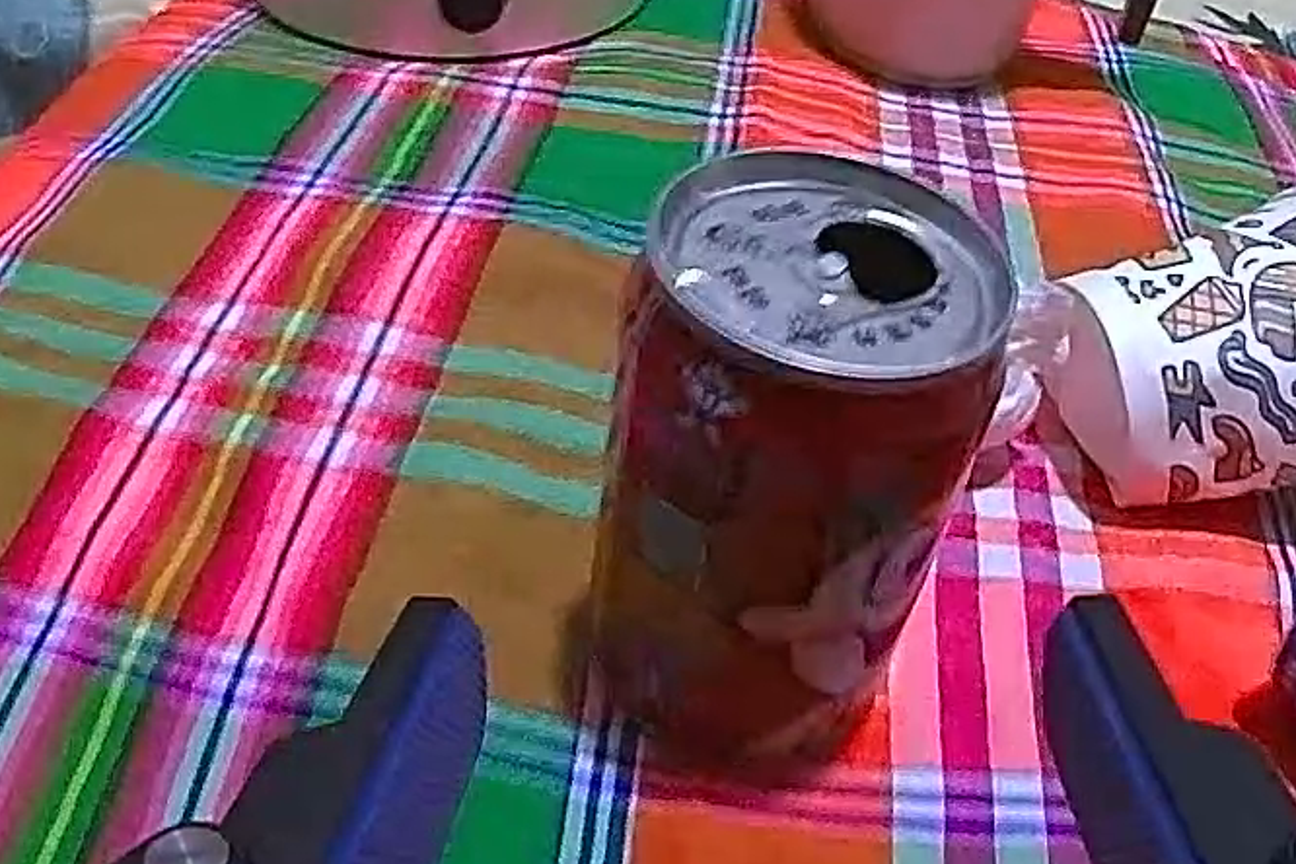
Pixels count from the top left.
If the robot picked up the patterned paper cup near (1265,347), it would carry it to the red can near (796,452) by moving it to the left in the frame.
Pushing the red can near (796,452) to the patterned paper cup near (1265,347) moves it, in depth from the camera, farther
